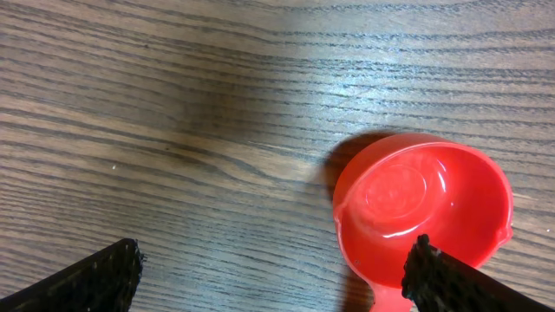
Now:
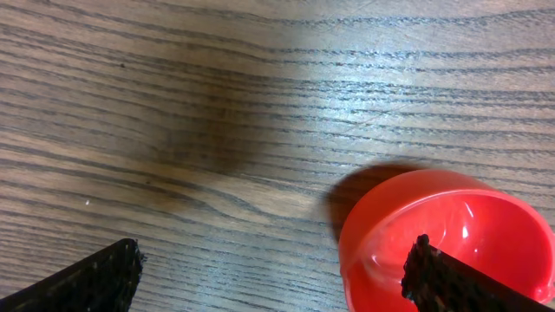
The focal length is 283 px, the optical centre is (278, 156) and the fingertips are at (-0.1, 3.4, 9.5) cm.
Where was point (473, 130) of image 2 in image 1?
[449, 103]
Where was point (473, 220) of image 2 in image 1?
[448, 178]
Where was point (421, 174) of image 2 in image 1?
[399, 136]
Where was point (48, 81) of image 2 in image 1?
[82, 60]
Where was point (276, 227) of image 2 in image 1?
[279, 189]
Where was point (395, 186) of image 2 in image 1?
[378, 146]
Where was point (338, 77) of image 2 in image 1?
[332, 56]
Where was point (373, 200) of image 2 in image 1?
[361, 158]
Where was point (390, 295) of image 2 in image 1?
[378, 246]
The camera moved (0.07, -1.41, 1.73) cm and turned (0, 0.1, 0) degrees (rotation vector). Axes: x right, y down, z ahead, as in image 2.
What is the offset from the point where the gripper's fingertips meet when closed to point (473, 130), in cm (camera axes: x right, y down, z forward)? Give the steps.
Same point in image 1: (449, 103)
Lens distortion: small
Corrected for the turn = (449, 103) rotated by (0, -0.1, 0) degrees = (448, 103)
Shift in y = 103 - 130 = -27 px
Pixels from centre = 103 - 156 = -53 px
Depth = (focal length · move down - pixels from centre · move ahead) / shift = (283 · (-1.41) - (-53) · 1.73) / (-27) = (-399.03 - (-91.69)) / (-27) = -307.34 / (-27) = 11.4 cm
Right of the camera ≈ 8.0 cm
Down from the camera ≈ -1.1 cm
From the fingertips = (right, down, depth) - fingertips = (8.0, -1.1, 11.4) - (-0.1, 3.4, 9.5) = (8.1, -4.5, 1.9) cm
Between the fingers? no
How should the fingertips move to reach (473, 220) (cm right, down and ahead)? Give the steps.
Same point in image 1: (448, 178)
Lens distortion: small
Corrected for the turn = (448, 178) rotated by (0, -0.1, 0) degrees = (447, 178)
Shift in y = 178 - 220 = -42 px
Pixels from centre = 178 - 156 = 22 px
Depth = (focal length · move down - pixels from centre · move ahead) / shift = (283 · (-1.41) - 22 · 1.73) / (-42) = (-399.03 - 38.06) / (-42) = -437.09 / (-42) = 10.4 cm
Right of the camera = (x - centre x) · depth / focal length = (473 - 278) · 10.4 / 283 = 7.2 cm
Down from the camera = (y - centre y) · depth / focal length = (220 - 156) · 10.4 / 283 = 2.4 cm
From the fingertips = (right, down, depth) - fingertips = (7.2, 2.4, 10.4) - (-0.1, 3.4, 9.5) = (7.3, -1.0, 0.9) cm
Between the fingers? no
